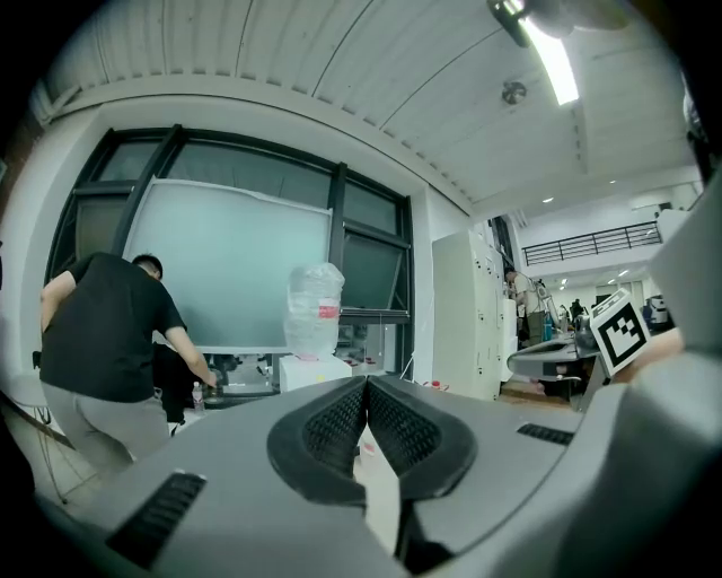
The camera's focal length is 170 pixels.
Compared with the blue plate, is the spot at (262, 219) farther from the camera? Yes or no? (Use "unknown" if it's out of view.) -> unknown
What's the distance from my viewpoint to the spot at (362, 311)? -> 1.49 meters
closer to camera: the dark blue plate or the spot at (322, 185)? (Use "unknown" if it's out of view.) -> unknown
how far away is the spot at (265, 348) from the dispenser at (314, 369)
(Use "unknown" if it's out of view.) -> 0.68 meters
